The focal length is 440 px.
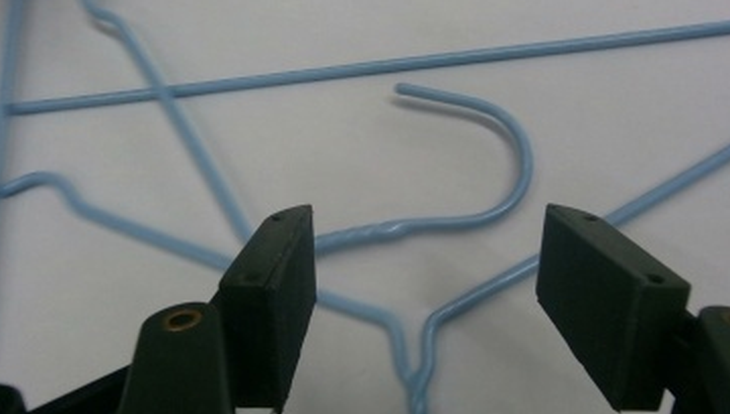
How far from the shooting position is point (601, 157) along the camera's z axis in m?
0.151

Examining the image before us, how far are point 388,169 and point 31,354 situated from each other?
0.452 feet

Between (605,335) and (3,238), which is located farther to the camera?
(3,238)

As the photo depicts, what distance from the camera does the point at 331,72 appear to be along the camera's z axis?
17.9 cm

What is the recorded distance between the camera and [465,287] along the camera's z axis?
14.1 cm

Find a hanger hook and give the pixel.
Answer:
(524,149)

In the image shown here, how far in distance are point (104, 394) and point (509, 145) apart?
139 mm

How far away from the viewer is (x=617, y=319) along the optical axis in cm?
6.9

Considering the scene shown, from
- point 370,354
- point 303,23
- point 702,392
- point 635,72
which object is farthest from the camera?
point 303,23

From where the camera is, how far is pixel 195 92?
0.186 meters

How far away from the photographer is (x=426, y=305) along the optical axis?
140 millimetres

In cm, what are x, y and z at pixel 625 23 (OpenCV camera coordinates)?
(10.4, -7.3, 17.1)

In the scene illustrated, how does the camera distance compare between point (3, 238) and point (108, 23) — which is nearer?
point (3, 238)

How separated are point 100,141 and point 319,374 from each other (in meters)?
0.130

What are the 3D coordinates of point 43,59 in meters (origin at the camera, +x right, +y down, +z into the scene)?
(-0.143, -0.066, 0.205)

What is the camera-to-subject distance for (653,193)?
143mm

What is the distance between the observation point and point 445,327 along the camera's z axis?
0.449 ft

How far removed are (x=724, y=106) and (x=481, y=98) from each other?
0.086 metres
